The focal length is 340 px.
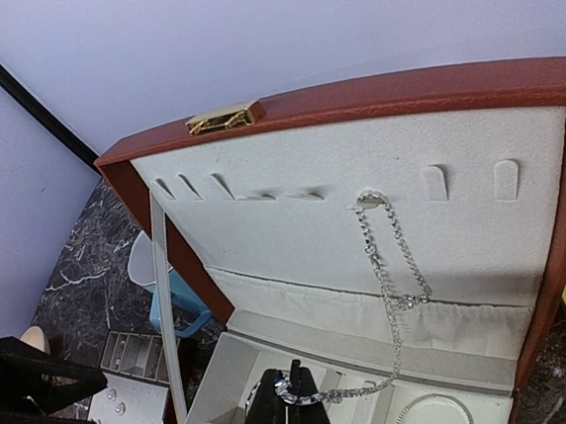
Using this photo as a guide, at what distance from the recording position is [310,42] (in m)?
0.44

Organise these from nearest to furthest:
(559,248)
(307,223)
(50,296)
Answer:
(559,248)
(307,223)
(50,296)

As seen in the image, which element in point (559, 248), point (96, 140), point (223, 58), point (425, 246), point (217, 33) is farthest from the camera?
point (96, 140)

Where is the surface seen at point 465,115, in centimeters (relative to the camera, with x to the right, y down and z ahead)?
(5.7, -3.0, 9.3)

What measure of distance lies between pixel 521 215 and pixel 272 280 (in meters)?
0.15

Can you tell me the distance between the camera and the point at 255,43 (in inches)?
18.07

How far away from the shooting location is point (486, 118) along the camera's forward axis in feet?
0.29

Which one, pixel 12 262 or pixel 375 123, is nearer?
pixel 375 123

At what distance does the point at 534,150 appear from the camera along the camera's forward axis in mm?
89

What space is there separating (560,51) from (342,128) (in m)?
0.45

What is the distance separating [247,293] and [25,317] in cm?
74.5

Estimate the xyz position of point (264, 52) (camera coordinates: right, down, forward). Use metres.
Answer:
(-0.028, -0.238, 0.469)

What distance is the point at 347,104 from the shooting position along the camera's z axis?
9.9 centimetres

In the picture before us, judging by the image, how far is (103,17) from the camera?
0.45 meters

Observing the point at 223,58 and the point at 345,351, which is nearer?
the point at 345,351

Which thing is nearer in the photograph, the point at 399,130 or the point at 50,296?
the point at 399,130

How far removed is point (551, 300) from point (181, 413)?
10.23 inches

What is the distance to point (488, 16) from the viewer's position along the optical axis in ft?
1.06

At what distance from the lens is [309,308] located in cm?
21.8

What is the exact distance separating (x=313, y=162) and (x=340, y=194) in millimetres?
18

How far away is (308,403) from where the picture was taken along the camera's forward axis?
0.07 metres

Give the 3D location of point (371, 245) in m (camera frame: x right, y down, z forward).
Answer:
(0.041, 0.015, 0.152)

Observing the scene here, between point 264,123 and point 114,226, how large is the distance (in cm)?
60.2
